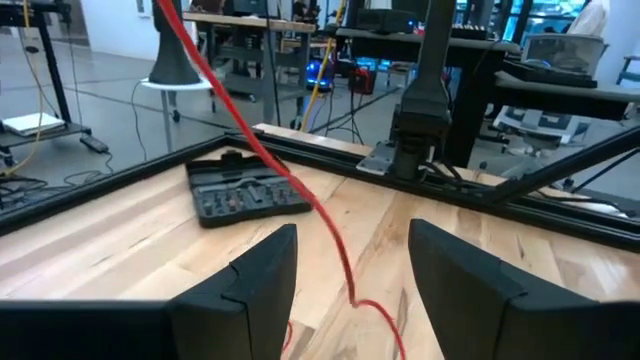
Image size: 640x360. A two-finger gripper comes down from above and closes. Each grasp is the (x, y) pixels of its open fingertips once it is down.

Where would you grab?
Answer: [[314, 228], [369, 271]]

